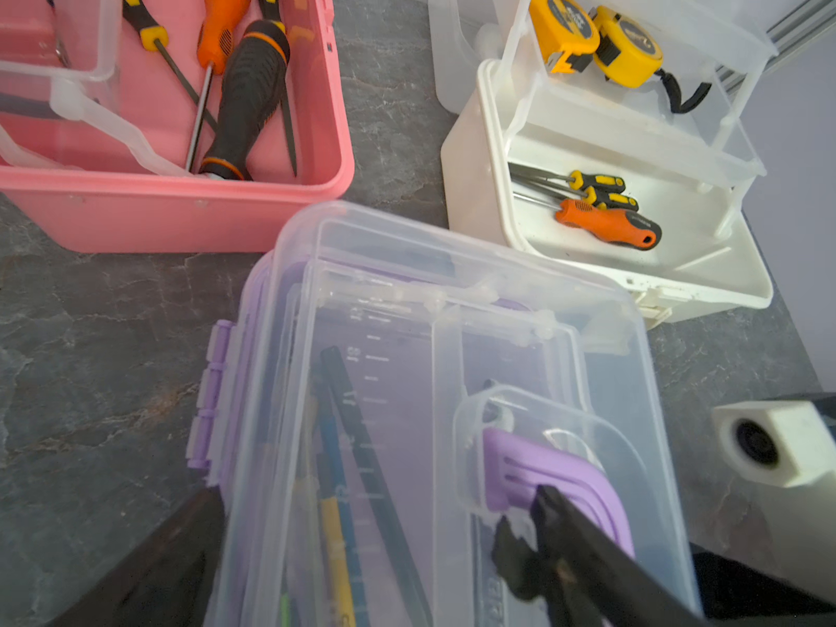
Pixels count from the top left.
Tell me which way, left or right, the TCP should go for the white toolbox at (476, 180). The white toolbox at (476, 180)? right.
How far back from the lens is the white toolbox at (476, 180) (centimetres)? About 24.2 cm.
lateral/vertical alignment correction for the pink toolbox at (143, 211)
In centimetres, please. You'd go 10.1 cm left and 5.3 cm up.
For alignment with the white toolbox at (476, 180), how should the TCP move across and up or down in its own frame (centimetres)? Move the gripper 7.5 cm right and 5.3 cm up.
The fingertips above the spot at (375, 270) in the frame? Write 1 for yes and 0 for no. 0.
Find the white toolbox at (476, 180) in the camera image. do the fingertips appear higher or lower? In the camera image, the fingertips appear lower than the white toolbox at (476, 180).
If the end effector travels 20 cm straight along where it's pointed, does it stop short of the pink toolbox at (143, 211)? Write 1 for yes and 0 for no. 0
